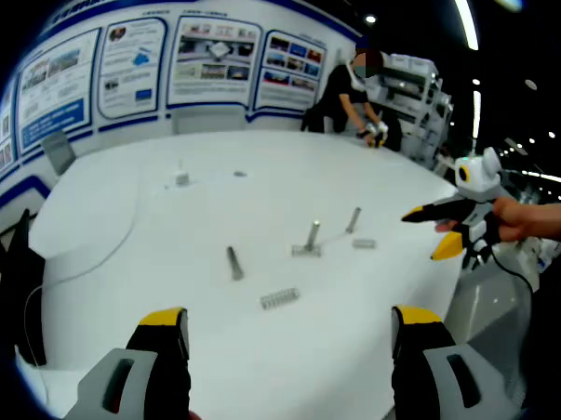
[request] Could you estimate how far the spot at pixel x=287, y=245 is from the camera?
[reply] Somewhere near 33.9 centimeters.
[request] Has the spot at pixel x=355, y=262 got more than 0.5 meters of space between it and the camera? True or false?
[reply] False
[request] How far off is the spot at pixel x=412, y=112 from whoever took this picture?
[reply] Close to 165.6 centimeters.
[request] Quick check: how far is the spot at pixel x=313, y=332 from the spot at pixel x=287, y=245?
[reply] The distance is about 16.0 centimeters.
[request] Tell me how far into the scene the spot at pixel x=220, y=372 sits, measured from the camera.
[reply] Around 15.0 centimeters.
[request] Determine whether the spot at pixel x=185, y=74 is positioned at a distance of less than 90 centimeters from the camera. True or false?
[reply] False
